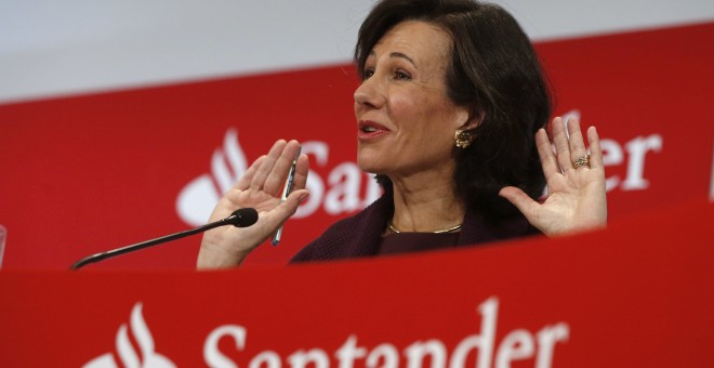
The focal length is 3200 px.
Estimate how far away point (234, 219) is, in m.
3.75
